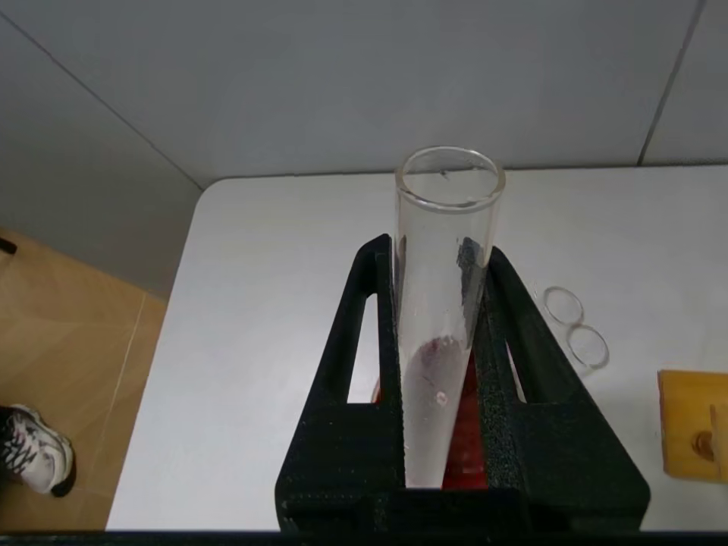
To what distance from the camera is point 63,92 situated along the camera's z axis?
1.276ft

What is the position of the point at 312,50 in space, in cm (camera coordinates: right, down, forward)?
(-3.3, -14.2, 31.1)

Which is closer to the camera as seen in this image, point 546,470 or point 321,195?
point 546,470

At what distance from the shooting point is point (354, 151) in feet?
1.364

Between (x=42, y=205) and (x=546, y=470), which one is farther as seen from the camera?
(x=42, y=205)

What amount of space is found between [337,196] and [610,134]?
0.228 metres

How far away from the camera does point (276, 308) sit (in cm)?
41.9

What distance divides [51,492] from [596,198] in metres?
1.514

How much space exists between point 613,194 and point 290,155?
0.271m

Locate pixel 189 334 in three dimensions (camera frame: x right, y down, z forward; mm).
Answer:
(-152, 53, 435)

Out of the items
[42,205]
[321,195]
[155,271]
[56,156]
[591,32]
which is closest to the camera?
[591,32]

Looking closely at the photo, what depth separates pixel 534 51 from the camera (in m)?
0.286

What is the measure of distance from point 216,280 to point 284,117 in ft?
0.525

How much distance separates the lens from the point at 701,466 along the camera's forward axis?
0.923 feet

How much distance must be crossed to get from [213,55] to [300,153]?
0.119 metres

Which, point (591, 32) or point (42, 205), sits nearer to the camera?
point (591, 32)

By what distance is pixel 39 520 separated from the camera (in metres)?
1.298

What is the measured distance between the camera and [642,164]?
0.374 meters

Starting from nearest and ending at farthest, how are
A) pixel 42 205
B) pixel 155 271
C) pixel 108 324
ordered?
pixel 42 205, pixel 155 271, pixel 108 324

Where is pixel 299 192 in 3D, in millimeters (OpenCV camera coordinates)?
(-60, -75, 458)

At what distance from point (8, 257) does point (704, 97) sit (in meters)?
2.005

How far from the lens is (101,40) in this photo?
329 mm

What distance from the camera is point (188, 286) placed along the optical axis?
1.489 feet
